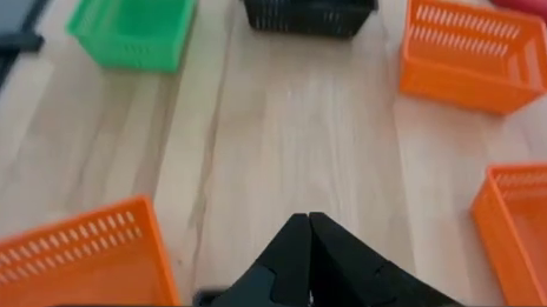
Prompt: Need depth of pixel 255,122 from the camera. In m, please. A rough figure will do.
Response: About 0.39 m

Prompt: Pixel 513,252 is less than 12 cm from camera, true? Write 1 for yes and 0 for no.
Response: 0

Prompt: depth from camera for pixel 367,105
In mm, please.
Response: About 414 mm

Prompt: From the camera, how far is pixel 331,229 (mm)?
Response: About 91 mm

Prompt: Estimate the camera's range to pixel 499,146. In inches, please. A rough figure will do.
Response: About 16 in

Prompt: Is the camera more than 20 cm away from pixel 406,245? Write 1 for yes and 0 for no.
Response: 1

